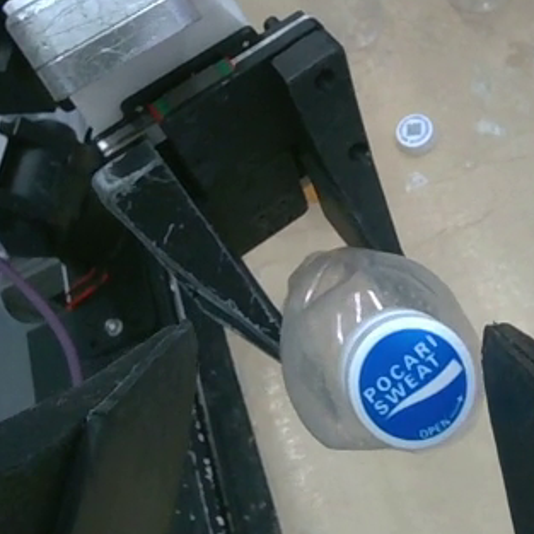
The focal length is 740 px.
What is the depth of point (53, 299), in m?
0.609
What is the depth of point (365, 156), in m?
0.260
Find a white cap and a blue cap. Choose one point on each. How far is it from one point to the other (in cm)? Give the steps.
White cap: pixel (415, 135), depth ≈ 58.5 cm
Blue cap: pixel (410, 360), depth ≈ 17.0 cm
Difference across the image ≈ 7.4 cm
Depth difference = 58.5 - 17.0 = 41.5 cm
Straight-line distance = √(difference across the image² + depth difference²) = √(7.4² + 41.5²) = 42.2 cm
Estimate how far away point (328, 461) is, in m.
0.499
